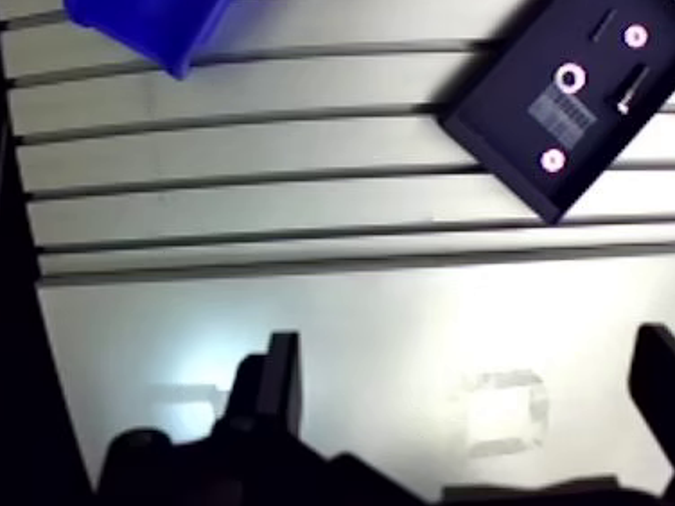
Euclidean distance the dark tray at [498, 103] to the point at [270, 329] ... 269 millimetres
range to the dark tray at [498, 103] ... 527 millimetres
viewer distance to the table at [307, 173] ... 561 millimetres
